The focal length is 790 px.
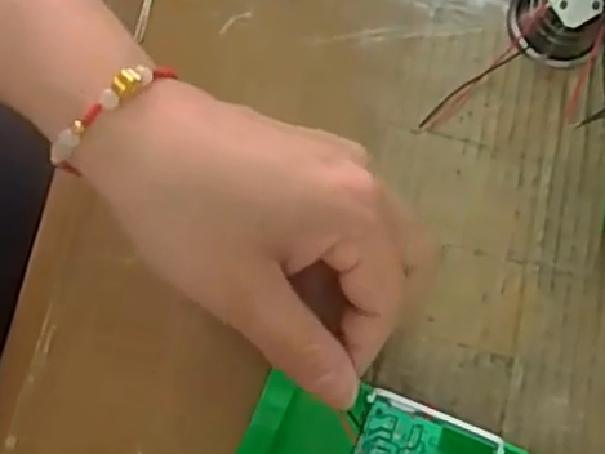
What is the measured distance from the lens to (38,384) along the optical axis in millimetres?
308

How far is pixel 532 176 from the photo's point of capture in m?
0.321

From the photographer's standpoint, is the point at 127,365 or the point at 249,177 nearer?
the point at 249,177

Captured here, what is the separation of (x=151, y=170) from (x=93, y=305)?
9.7cm

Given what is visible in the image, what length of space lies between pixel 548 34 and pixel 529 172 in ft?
0.194

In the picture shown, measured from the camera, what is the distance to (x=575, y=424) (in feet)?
0.963

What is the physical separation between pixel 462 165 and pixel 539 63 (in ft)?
0.190

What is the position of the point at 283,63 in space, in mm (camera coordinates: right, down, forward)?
(-8, -72, 349)

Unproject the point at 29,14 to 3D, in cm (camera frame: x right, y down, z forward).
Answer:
(-7.9, -6.2, 23.8)

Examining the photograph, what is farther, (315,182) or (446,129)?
(446,129)

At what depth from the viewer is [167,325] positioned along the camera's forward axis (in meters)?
0.304

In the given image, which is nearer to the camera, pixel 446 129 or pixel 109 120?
pixel 109 120

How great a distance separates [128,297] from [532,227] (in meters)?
0.161

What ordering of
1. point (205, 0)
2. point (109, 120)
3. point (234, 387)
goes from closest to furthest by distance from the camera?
point (109, 120) → point (234, 387) → point (205, 0)

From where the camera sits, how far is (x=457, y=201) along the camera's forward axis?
1.061ft

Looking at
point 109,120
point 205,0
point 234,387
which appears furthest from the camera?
point 205,0

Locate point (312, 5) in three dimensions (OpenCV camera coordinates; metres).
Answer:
(0.005, -0.098, 0.349)

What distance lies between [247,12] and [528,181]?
0.465 feet

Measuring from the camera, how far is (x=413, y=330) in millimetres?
308

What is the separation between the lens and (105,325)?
308 millimetres

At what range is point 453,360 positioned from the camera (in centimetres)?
30.4

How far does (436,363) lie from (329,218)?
0.098 m

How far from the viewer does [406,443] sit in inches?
10.73
